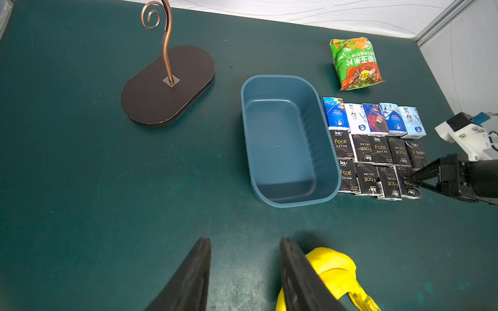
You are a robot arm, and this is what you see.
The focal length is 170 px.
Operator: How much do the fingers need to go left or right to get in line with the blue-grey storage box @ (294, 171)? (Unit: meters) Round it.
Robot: Right: 0.10 meters
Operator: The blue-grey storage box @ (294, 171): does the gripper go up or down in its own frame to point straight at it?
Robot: Down
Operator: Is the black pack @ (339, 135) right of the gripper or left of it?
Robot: Right
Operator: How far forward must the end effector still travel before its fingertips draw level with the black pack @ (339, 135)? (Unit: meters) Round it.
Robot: About 0.29 meters
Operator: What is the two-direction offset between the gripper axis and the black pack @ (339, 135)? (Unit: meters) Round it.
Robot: Right: 0.20 meters / down: 0.05 meters
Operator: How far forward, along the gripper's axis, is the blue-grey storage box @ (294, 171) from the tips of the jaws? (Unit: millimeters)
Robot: About 237 millimeters
